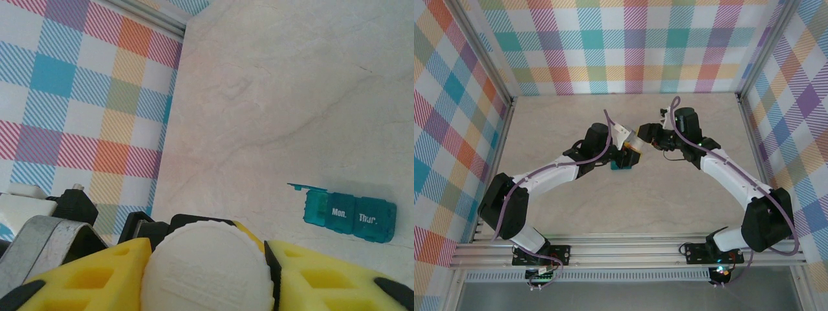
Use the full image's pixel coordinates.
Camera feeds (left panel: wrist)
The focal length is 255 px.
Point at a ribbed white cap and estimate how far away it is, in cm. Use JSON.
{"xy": [207, 278], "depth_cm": 7.7}
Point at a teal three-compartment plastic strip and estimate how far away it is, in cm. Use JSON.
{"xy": [349, 217], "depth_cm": 25.3}
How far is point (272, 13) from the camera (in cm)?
43.4
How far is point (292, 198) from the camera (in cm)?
34.1
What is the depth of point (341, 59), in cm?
31.5
